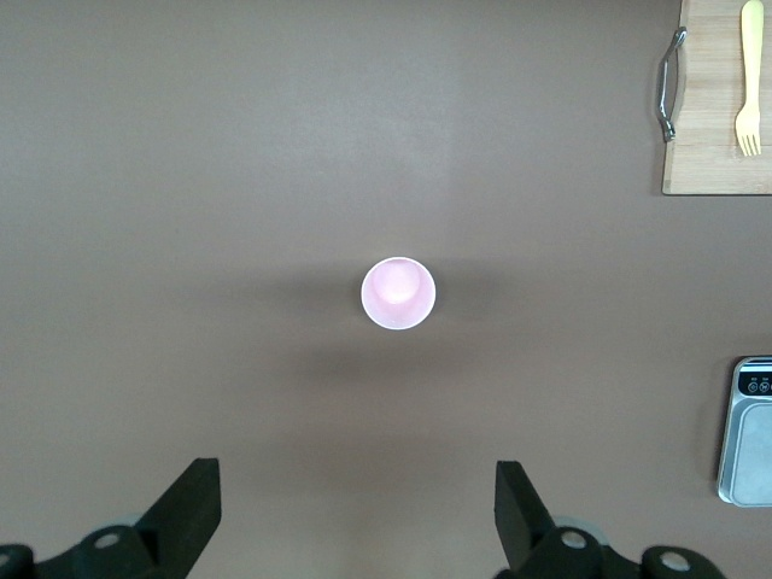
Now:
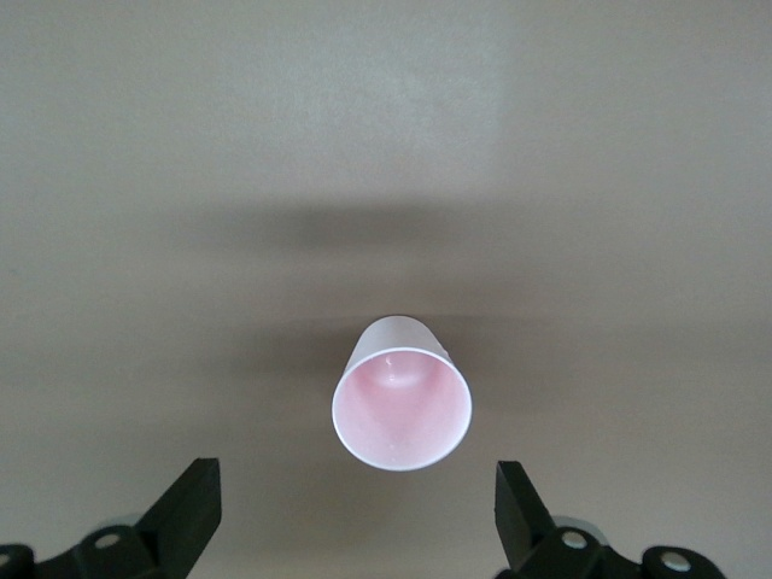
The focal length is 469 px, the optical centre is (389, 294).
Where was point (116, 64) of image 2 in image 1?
[246, 117]
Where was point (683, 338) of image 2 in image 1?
[566, 272]
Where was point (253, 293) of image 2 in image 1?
[313, 243]
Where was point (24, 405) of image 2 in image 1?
[174, 313]
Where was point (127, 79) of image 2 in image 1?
[251, 125]
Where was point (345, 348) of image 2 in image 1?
[365, 277]
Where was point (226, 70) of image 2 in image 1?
[303, 120]
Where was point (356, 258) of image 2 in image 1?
[372, 223]
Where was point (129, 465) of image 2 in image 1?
[232, 353]
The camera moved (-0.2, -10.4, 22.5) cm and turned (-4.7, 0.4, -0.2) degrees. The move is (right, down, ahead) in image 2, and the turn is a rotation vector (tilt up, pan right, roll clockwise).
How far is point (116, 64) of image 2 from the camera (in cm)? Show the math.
Same point in image 1: (246, 117)
Lens distortion: small
With the camera's turn undone = (246, 117) rotated by (4.7, -0.4, 0.2) degrees = (238, 71)
Parallax in x = 238 - 116 = 122 px
Pixels from centre = 238 - 389 = -151 px
Depth = (focal length · move right - pixels from centre · move ahead) / parallax = (469 · (-0.2) - (-151) · 22.5) / 122 = (-93.8 - (-3397.5)) / 122 = 3303.7 / 122 = 27.1 cm
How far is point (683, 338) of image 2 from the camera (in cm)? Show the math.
Same point in image 1: (566, 272)
Lens distortion: small
With the camera's turn undone = (566, 272) rotated by (4.7, -0.4, 0.2) degrees = (564, 234)
Parallax in x = 564 - 683 = -119 px
Pixels from centre = 564 - 389 = 175 px
Depth = (focal length · move right - pixels from centre · move ahead) / parallax = (469 · (-0.2) - 175 · 22.5) / (-119) = (-93.8 - 3937.5) / (-119) = -4031.3 / (-119) = 33.9 cm
